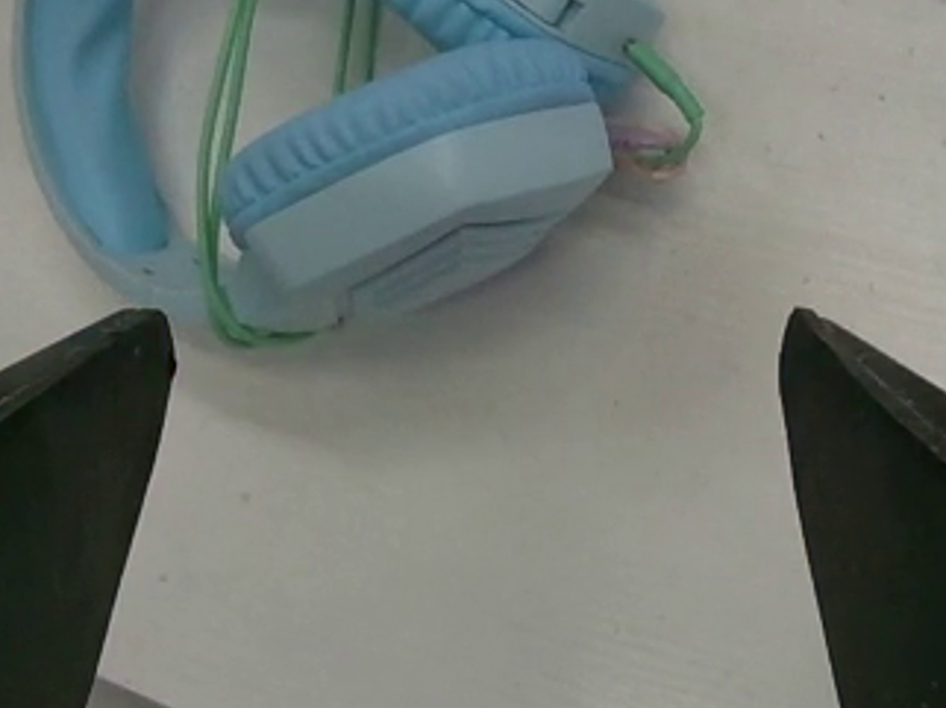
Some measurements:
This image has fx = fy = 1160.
1. How far left or right should I steer the arm to line up with the headphones located at x=392, y=198? Use a full sentence.
The left/right gap between the gripper fingers and the headphones located at x=392, y=198 measures 2.6 centimeters to the left.
2. The headphones located at x=392, y=198 are how far from the camera? Use a full sentence.
In camera coordinates, the headphones located at x=392, y=198 have a depth of 28.3 centimeters.
3. How far would my fingertips travel in a straight line to get to the blue ear cushion located at x=477, y=83? Use a full sentence.
The blue ear cushion located at x=477, y=83 sits 14.7 centimeters from the gripper's fingertips.
